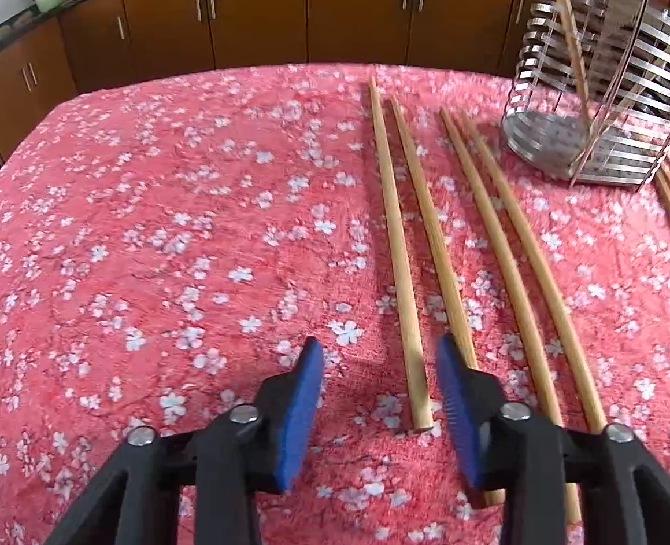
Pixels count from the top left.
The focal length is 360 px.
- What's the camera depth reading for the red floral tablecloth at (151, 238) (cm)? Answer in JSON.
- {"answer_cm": 17.1}
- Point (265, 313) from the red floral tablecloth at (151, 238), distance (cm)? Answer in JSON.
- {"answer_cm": 8.1}
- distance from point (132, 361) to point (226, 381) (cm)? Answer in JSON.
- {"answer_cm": 4.5}
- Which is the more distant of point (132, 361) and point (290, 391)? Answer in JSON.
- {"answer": "point (132, 361)"}
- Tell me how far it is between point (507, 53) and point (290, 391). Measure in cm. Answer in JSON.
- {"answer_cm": 147.3}
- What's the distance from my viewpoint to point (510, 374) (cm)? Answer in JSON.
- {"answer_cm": 12.5}
